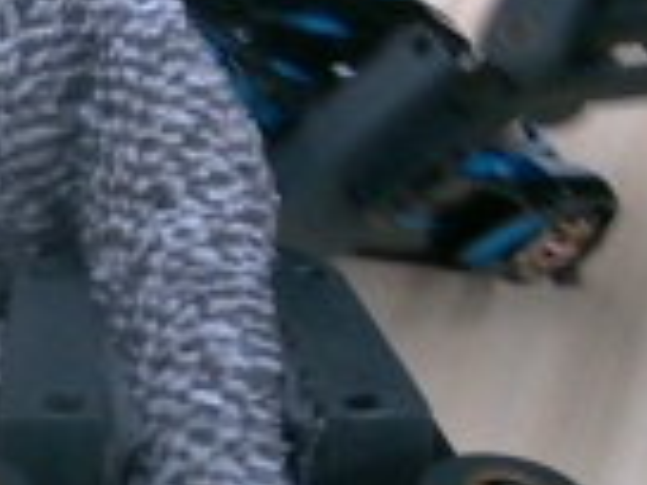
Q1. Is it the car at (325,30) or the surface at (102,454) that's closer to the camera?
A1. surface at (102,454)

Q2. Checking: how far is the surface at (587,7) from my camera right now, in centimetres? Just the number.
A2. 14.1

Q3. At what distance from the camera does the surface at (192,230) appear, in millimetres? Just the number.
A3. 91

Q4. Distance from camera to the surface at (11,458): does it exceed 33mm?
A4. yep

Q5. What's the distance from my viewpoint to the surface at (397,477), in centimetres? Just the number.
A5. 8.0

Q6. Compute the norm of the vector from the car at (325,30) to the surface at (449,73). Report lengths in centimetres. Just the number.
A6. 4.4

